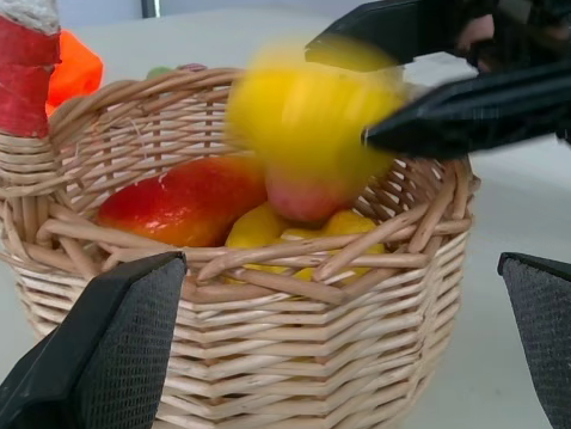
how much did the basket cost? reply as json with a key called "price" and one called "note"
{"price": null, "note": "can't tell the price from the photo"}
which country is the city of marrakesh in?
marrakesh is in morocco.
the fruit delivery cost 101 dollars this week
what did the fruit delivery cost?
101 dollars
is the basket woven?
yes, it is
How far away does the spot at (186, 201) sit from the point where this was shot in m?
0.249 metres
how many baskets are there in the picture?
just one
